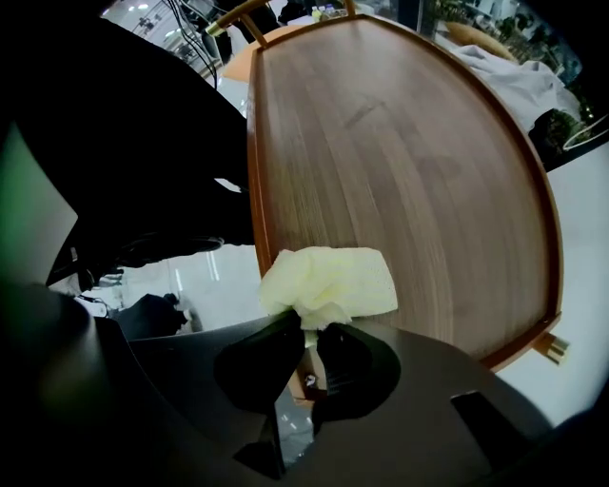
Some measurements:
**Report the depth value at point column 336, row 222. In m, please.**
0.109

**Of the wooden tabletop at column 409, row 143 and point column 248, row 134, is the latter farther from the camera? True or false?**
true

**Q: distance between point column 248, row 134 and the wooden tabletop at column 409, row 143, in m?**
0.157

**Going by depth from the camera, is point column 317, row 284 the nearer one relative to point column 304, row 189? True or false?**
true

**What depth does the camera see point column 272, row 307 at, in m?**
0.096

